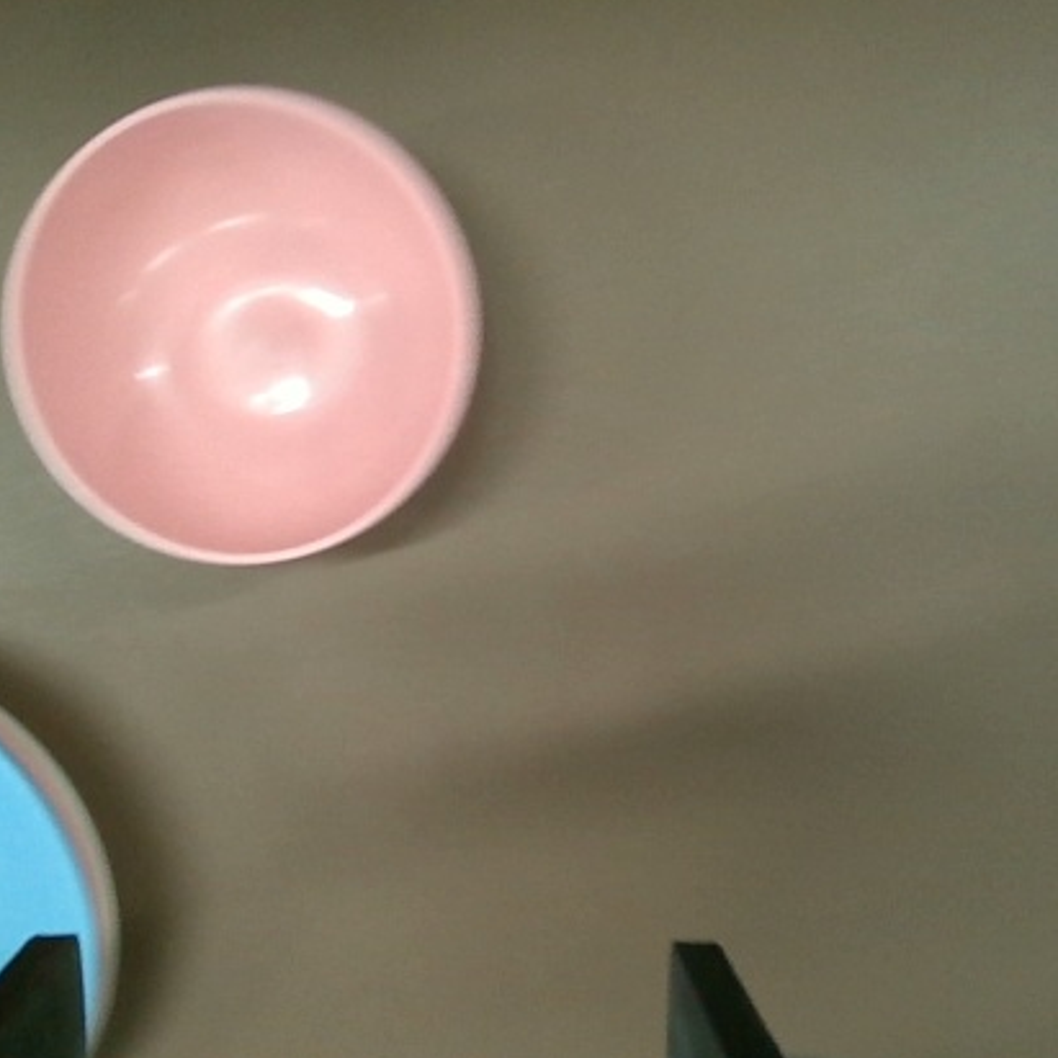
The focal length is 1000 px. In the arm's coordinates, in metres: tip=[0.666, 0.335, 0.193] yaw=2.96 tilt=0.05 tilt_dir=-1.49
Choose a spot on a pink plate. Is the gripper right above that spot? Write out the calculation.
Pink plate: pixel (243, 297)
Where the gripper would land: (424, 736)
Gap right in the picture ≈ -0.057 m
Gap up in the picture ≈ 0.150 m
Picture right, in the arm's axes = (cos(yaw), sin(yaw)) = (cos(2.96), sin(2.96)) = (-0.984, 0.181)
Picture up, in the arm's axes = (-sin(yaw), cos(yaw)) = (-0.181, -0.984)
Move = gap right × picture right + gap up × picture up = -0.057 × (-0.984, 0.181) + 0.150 × (-0.181, -0.984) = (0.029, -0.158) m
Target = tip + move = (0.666, 0.335) + (0.029, -0.158) = (0.695, 0.177) m
Length of the move = √(0.029² + (-0.158)²) = 0.161 m
Lined up (within 0.02 m)? 0.161 ≥ 0.02, so no
